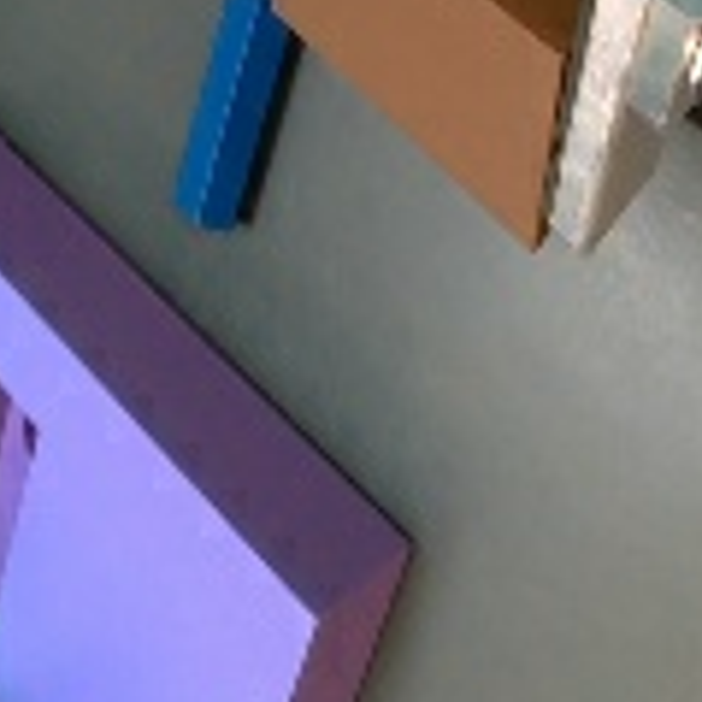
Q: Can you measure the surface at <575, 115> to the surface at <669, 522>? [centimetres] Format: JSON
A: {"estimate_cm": 13.7}
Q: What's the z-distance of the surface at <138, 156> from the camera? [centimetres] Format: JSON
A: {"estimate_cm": 31.8}
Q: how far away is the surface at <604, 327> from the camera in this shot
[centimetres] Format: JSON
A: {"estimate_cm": 23.9}
